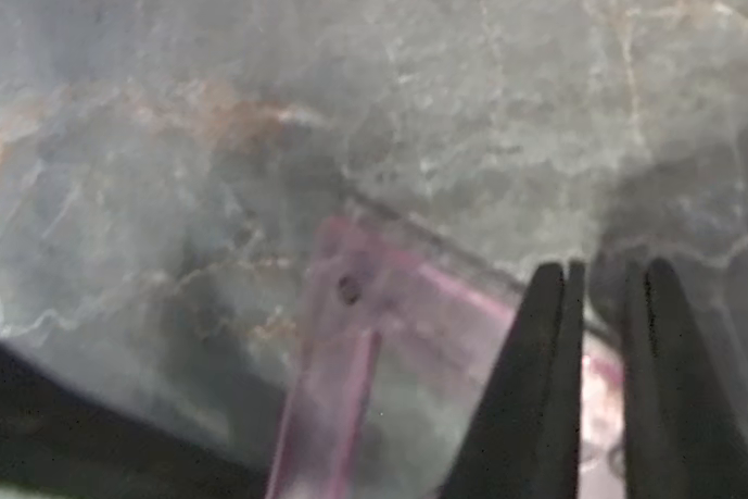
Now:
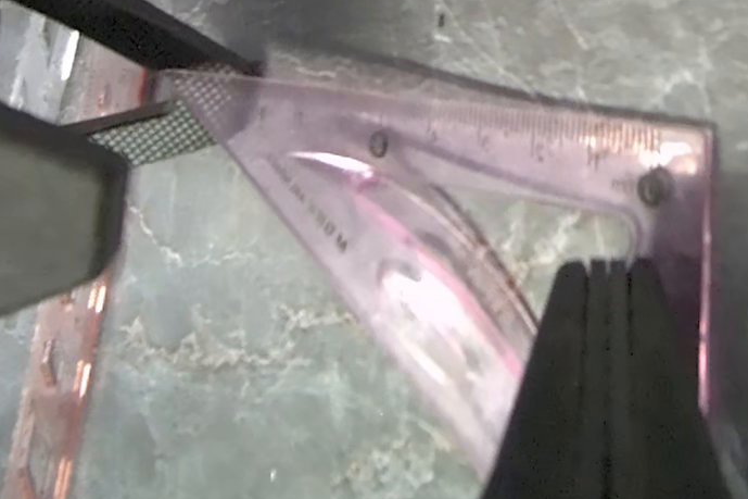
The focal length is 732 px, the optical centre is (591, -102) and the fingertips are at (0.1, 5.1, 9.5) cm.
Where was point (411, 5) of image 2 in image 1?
[300, 410]
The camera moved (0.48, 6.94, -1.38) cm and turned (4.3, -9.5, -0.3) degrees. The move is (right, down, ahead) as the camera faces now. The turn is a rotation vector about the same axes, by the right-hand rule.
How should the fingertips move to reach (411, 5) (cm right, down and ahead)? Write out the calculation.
Match in image 1: (300, 410)
Lens distortion: small
Corrected for the turn = (300, 410) rotated by (-4.3, 9.5, 0.3) degrees = (418, 465)
Parallax in y = 465 - 5 = 460 px
Pixels from centre = 465 - (-102) = 567 px
Depth = (focal length × move down - pixels from centre × move ahead) / parallax = (732 × 6.94 - 567 × (-1.38)) / 460 = (5080.08 - (-782.46)) / 460 = 5862.54 / 460 = 12.7 cm
Right of the camera ≈ -3.1 cm
Down from the camera ≈ 1.7 cm
Offset = (right, down, depth) - fingertips = (-3.1, 1.7, 12.7) - (0.1, 5.1, 9.5) = (-3.2, -3.4, 3.2) cm
If I closed now, would that point be between the fingertips? no
